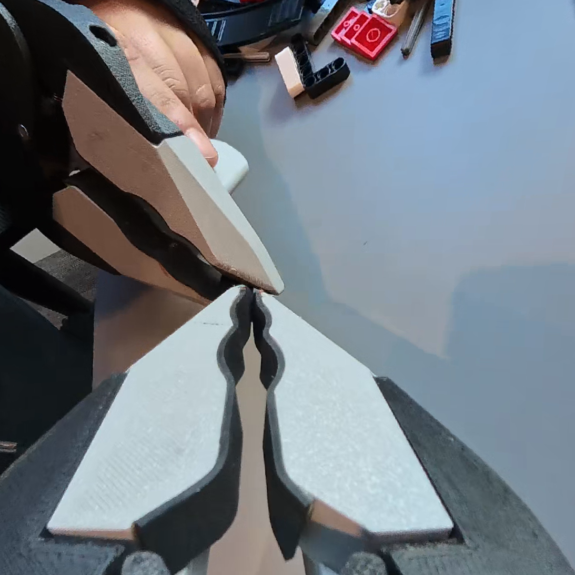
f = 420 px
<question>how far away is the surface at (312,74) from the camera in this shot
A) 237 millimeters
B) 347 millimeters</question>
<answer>A</answer>
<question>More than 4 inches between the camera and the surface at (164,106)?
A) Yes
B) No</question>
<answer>A</answer>
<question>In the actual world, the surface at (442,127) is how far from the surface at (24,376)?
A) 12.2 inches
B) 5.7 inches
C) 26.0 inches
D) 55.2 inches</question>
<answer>A</answer>
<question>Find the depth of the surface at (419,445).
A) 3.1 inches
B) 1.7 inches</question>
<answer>A</answer>
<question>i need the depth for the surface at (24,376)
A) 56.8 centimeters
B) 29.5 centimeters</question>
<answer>B</answer>
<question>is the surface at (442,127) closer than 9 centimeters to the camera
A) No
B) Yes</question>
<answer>A</answer>
